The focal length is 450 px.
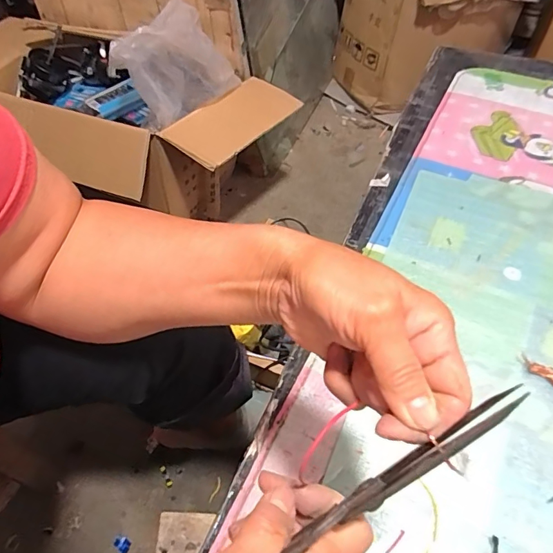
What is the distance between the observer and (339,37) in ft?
4.12

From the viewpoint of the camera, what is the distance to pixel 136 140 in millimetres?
776

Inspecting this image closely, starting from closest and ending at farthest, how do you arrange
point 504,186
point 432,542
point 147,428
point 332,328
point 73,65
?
1. point 332,328
2. point 432,542
3. point 504,186
4. point 147,428
5. point 73,65

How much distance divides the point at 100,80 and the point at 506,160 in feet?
2.55

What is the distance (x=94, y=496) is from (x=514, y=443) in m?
0.59

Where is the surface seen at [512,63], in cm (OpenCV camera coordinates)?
(46.5, -42.4, 90.0)

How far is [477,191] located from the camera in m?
0.67

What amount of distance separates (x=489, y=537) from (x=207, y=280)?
1.123 ft

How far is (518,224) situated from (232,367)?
1.408ft

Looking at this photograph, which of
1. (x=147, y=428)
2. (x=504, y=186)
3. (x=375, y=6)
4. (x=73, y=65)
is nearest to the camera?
(x=504, y=186)

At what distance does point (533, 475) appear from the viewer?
44.7cm

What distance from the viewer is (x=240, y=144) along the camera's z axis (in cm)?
73.9

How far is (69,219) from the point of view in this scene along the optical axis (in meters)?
0.30

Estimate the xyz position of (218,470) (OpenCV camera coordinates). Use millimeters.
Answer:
(-92, 299, 715)

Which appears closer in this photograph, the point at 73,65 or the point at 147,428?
the point at 147,428

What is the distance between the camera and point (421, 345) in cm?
23.0

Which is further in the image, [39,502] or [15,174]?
[39,502]

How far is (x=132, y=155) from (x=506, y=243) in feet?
2.02

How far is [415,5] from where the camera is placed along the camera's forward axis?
1003 mm

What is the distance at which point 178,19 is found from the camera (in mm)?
684

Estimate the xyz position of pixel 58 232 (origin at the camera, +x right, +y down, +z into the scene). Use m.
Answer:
(-0.149, -0.030, 0.297)

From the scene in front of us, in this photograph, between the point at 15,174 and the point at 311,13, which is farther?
the point at 311,13

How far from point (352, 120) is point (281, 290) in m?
1.12
